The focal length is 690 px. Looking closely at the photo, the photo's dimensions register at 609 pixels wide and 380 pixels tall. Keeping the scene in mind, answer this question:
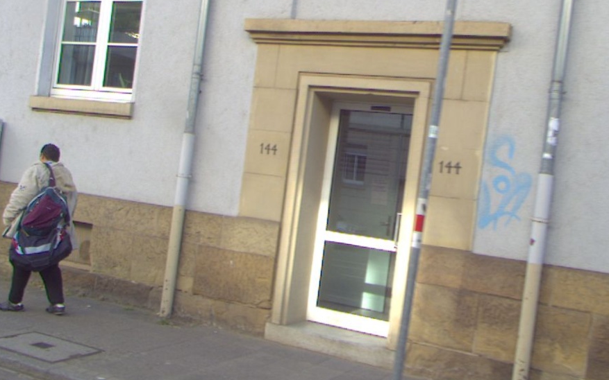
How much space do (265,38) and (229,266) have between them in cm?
219

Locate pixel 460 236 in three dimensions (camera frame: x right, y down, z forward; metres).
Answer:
(1.34, 0.38, 5.79)

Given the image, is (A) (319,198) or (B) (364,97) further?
(A) (319,198)

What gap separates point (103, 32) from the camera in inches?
319

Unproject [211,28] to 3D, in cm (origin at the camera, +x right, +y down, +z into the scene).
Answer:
(-94, -159, 713)

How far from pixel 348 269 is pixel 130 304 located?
8.48ft

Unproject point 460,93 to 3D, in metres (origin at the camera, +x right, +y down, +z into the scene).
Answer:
(1.36, -0.80, 5.88)

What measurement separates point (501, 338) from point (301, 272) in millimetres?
2067

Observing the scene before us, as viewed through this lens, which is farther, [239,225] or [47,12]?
[47,12]

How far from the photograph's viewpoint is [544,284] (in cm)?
543

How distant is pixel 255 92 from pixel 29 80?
313 cm

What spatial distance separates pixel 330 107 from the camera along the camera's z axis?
6.92 metres

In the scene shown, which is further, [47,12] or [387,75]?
[47,12]

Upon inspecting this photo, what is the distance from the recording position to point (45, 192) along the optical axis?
652 centimetres

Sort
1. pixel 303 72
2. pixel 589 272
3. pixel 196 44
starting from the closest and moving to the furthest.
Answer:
pixel 589 272 → pixel 303 72 → pixel 196 44

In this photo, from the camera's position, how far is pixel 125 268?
7421mm

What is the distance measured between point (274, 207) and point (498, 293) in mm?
2282

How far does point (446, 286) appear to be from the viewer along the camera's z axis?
5.79 meters

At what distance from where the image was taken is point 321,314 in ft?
22.6

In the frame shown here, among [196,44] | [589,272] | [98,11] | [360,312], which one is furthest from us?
[98,11]

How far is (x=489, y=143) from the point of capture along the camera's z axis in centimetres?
576

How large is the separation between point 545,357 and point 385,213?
3.10 metres

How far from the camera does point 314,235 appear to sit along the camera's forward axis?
270 inches
